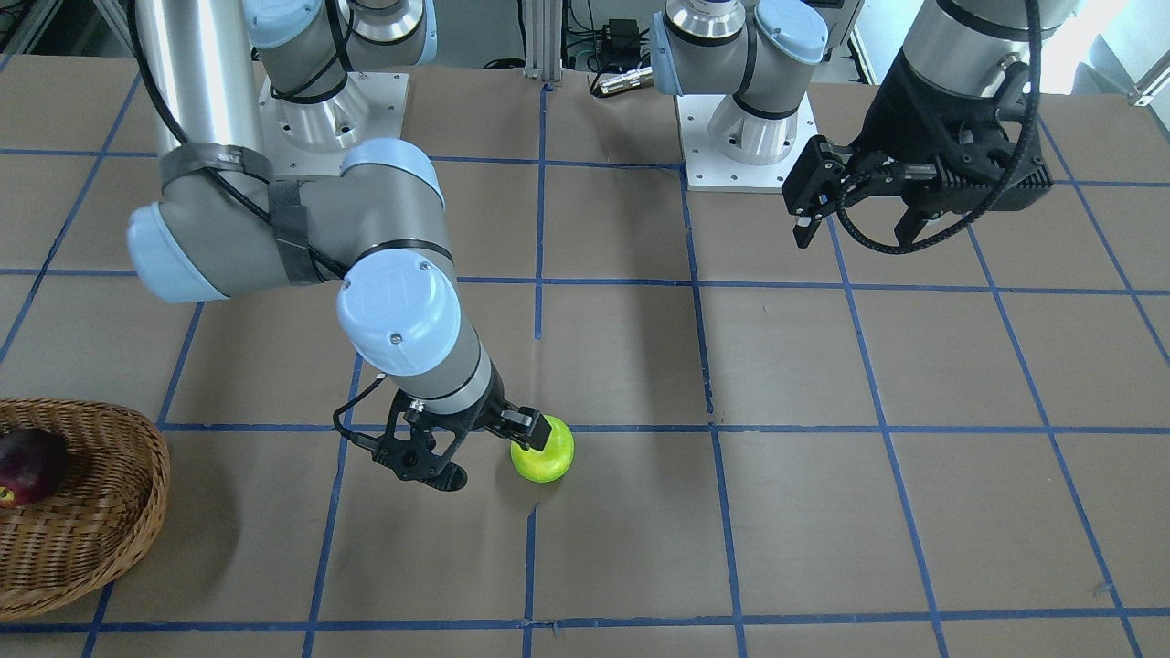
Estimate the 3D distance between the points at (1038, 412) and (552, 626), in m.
0.734
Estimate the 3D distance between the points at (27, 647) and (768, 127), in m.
1.188
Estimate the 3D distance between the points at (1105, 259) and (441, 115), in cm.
115.0
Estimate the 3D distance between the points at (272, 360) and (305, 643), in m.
0.374
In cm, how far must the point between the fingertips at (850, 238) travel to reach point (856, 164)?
10.3
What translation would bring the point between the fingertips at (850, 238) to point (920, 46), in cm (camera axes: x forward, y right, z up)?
-16.4, -2.4, 9.3
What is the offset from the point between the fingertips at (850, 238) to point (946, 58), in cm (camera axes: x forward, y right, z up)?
-17.3, -1.4, 8.1
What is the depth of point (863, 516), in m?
0.815
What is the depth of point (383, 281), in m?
0.424
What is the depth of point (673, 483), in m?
0.827
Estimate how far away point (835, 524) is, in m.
0.807
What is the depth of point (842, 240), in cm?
103.9
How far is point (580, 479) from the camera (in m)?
0.824
